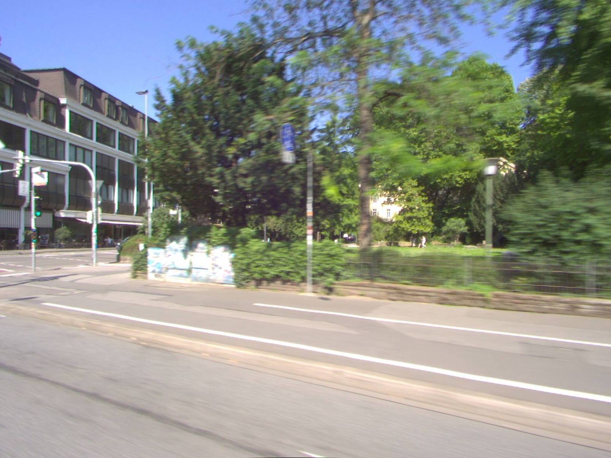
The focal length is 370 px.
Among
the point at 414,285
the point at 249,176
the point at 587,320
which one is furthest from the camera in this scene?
the point at 249,176

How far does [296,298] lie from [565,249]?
543 centimetres

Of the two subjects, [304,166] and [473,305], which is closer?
[473,305]

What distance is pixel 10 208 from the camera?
32089 millimetres

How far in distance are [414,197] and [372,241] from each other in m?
51.8

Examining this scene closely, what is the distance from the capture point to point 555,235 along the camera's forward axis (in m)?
7.40

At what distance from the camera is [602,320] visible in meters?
6.65

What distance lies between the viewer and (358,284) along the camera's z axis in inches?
351

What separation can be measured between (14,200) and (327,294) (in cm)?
3472

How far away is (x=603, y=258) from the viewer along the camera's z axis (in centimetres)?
713

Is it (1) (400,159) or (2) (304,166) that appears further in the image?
(2) (304,166)

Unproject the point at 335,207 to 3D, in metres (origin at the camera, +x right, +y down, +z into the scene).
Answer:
(0.95, -0.65, 11.99)

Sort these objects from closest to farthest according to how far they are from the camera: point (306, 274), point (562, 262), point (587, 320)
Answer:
point (587, 320)
point (562, 262)
point (306, 274)

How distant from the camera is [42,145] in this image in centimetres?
3823

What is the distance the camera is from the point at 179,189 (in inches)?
427

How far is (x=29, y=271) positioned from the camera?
614 inches

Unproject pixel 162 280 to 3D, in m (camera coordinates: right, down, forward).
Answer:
(-4.72, 1.63, 12.16)

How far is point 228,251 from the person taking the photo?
10860 mm

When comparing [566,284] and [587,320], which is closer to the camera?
[587,320]

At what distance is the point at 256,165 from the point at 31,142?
3413cm

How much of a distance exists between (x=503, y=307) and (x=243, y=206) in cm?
785

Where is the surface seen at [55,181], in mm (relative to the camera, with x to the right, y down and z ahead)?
(-24889, -4525, 36409)

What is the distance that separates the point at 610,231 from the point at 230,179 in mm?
7914
